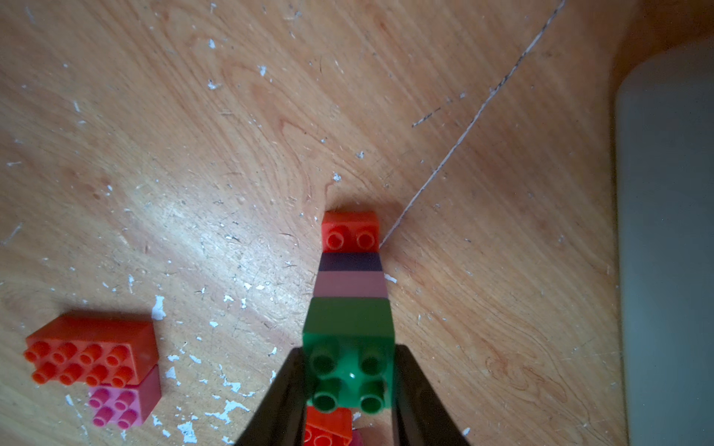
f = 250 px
Estimate the camera's range to the lilac brick at (349, 284).
A) 111 millimeters
B) 191 millimeters
A

What's the as-the-crow-flies distance from the green brick at (348, 327) to point (643, 158)?
A) 162 millimeters
B) 378 millimeters
C) 578 millimeters
D) 248 millimeters
A

Measured from the camera, is the dark blue brick at (349, 262) farther than the green brick at (348, 327)?
A) No
B) Yes
B

Pick the nearer of point (552, 354) and point (84, 245).
A) point (552, 354)
B) point (84, 245)
B

Of point (643, 158) and point (510, 322), is the latter farther from the camera?
A) Yes
B) No
A

Can you tell how far point (107, 268) is from the camera?
A) 76 millimeters
B) 163 millimeters
B

point (595, 220) further than 80 millimeters from cam
A) Yes
B) No
A

What's the camera depth reading for point (117, 273)?
A) 67 millimeters
B) 256 millimeters
C) 105 millimeters
D) 164 millimeters
D

